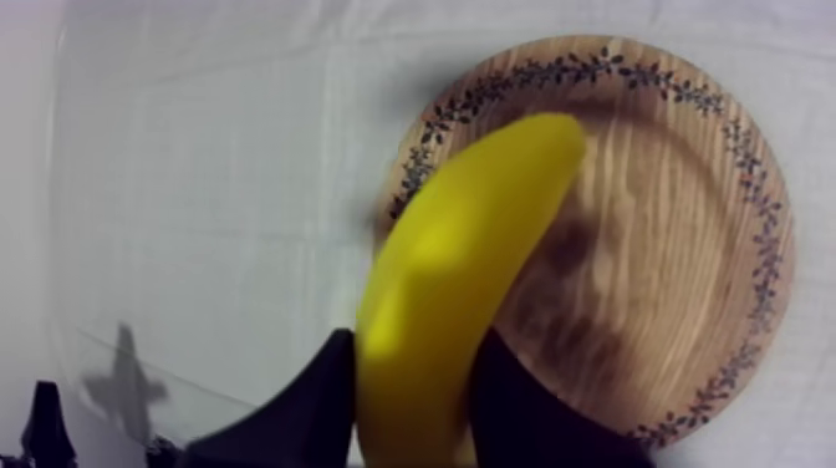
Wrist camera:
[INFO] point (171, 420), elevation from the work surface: 0.0 centimeters
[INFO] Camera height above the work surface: 34.5 centimeters
